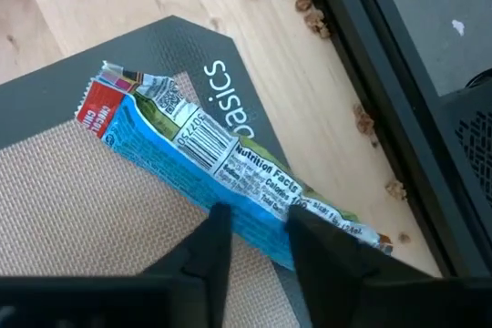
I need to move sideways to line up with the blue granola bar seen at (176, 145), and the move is 2.9cm to the left.
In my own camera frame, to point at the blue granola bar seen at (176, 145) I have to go up.
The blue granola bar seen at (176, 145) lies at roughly 9.7cm from the camera.
